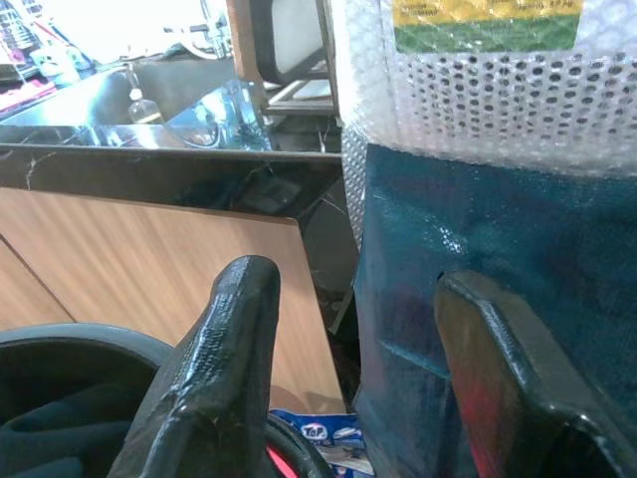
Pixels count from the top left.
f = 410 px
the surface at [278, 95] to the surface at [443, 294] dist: 42.8 centimeters
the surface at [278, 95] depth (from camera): 47.4 centimeters
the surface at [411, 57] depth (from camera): 22.6 centimeters
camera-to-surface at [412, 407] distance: 44.5 centimeters
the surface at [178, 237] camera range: 71.6 centimeters
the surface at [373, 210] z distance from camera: 35.2 centimeters
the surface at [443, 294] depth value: 9.5 centimeters
